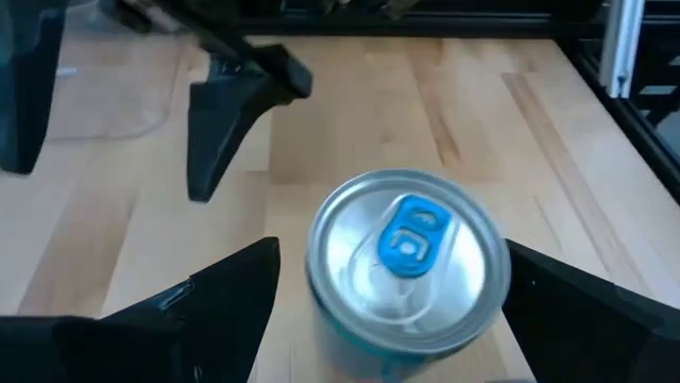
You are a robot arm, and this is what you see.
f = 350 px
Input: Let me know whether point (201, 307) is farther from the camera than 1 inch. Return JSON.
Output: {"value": true}
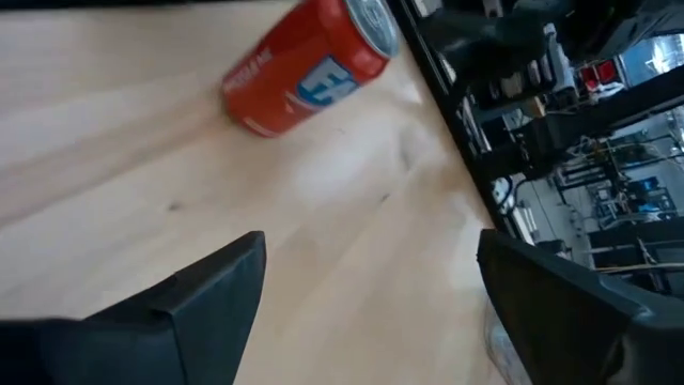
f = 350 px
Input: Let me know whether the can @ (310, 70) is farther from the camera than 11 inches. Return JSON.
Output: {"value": false}
